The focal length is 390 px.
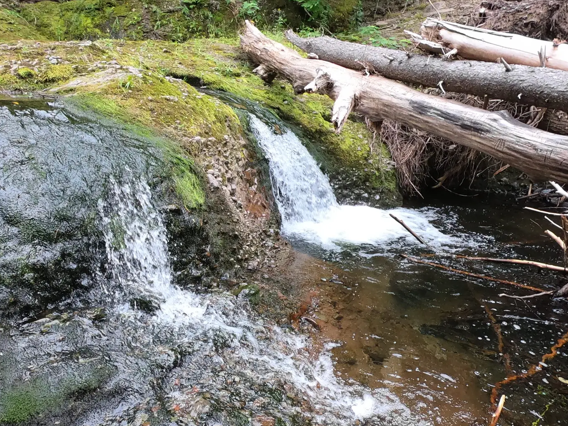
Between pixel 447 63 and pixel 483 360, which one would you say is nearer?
pixel 483 360

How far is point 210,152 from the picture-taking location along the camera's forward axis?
4693mm

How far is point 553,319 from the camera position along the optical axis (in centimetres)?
395

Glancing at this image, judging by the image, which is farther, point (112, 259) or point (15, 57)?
point (15, 57)

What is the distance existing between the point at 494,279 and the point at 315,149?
128 inches

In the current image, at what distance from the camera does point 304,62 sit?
617cm

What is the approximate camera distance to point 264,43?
23.3ft

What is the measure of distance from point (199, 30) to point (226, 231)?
22.3 feet

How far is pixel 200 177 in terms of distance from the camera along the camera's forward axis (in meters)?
4.40

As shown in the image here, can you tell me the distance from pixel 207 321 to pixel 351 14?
9.81 meters

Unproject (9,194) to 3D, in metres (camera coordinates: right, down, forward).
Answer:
(-2.23, -0.15, 3.13)

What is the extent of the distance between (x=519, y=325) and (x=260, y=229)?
2926 millimetres

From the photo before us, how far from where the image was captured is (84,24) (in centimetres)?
874

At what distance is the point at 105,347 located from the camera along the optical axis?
2.78 metres

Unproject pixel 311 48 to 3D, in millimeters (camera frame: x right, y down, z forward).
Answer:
(485, -2918, 7045)

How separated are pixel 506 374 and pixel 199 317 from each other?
2621 millimetres

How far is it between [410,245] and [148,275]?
11.6ft

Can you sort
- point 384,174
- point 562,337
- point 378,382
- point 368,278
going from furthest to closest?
point 384,174
point 368,278
point 562,337
point 378,382

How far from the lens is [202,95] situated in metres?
5.37

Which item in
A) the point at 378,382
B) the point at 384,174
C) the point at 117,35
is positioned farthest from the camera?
the point at 117,35

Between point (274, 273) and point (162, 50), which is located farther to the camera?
point (162, 50)

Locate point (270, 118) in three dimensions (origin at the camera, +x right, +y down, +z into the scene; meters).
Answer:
(-0.21, -1.46, 6.08)

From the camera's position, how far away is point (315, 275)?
4.43 m
